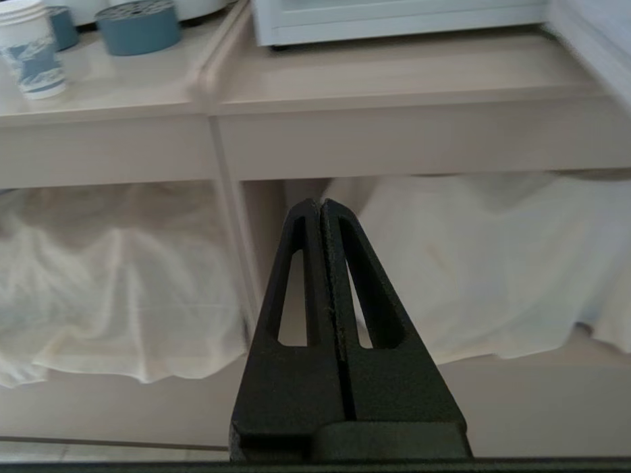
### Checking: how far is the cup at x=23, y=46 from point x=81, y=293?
Somewhere around 47.4 centimeters.

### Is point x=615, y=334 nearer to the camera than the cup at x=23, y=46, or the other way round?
Going with the cup at x=23, y=46.

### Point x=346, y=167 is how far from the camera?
52.0 centimeters or so.

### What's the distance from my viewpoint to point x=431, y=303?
Around 76.3 centimeters.

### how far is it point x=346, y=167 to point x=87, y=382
~72.1 centimeters

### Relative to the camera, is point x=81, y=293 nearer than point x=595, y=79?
no

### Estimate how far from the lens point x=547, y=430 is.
Close to 91.5 centimeters.

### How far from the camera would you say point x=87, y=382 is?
86.9 centimeters.

